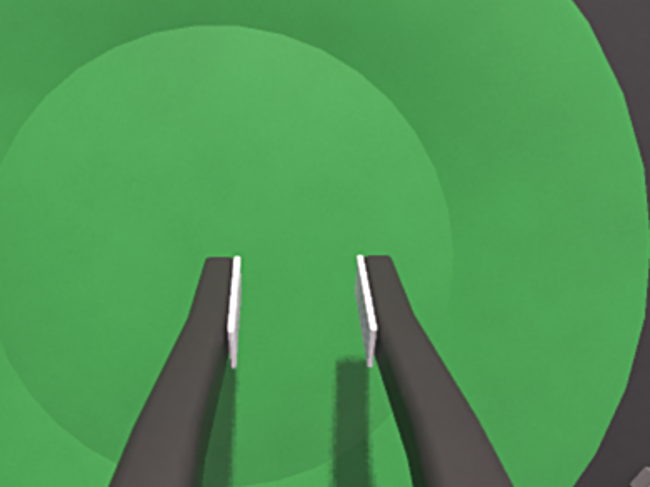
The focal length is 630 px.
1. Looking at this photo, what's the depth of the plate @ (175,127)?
Its depth is about 17.8 cm.
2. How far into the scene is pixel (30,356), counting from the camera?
18.7 cm from the camera.
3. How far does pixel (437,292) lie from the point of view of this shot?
That's 19.3 cm.
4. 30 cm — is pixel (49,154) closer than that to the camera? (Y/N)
Y
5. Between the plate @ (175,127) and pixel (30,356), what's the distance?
I get 8.2 cm.
